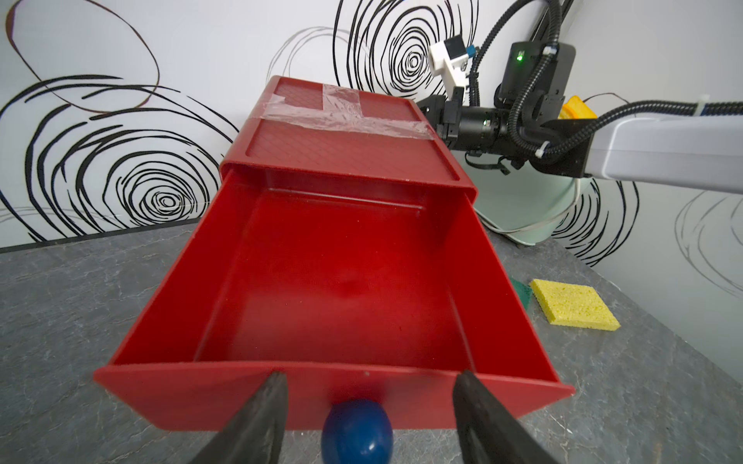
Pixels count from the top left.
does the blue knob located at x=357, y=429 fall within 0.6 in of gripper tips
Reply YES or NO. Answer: NO
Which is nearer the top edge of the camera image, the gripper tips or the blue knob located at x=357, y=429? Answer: the gripper tips
